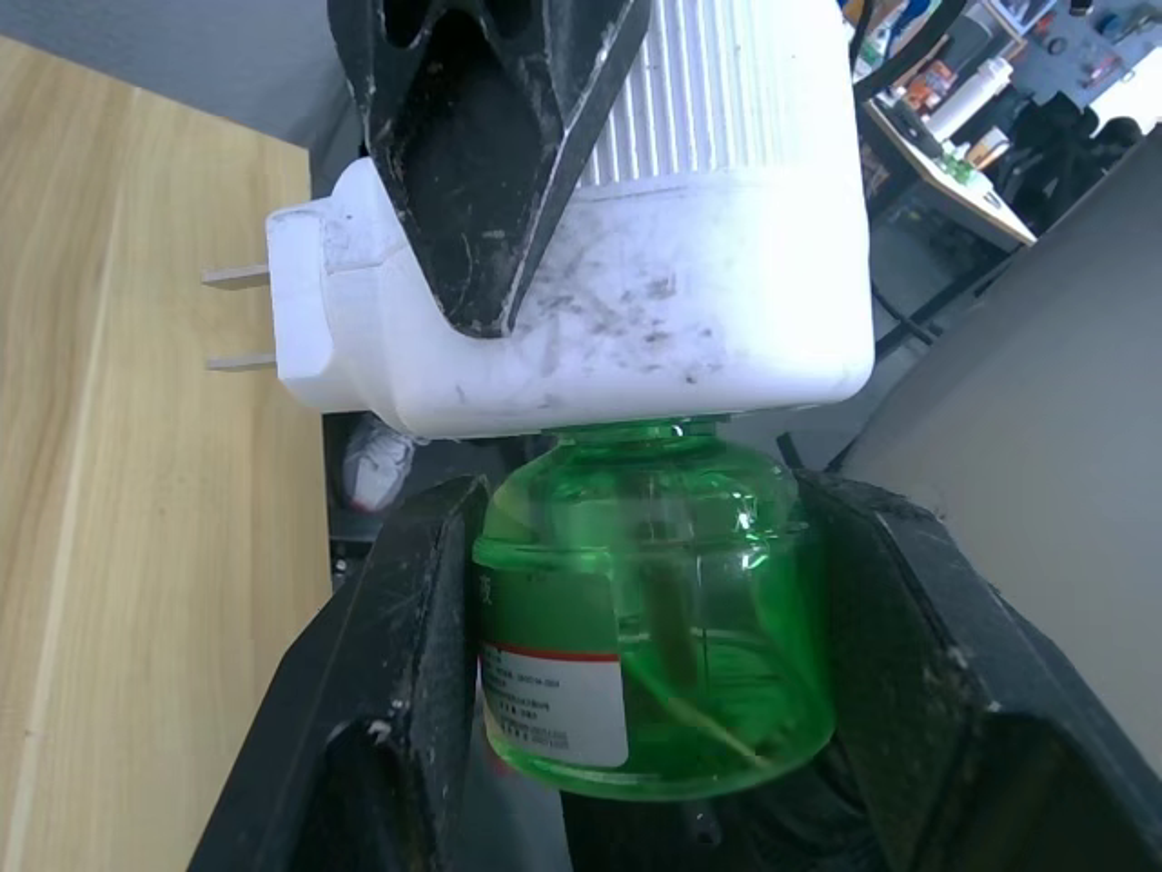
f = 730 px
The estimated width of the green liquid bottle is 3.6 cm.
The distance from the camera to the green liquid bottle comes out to 7.2 cm.
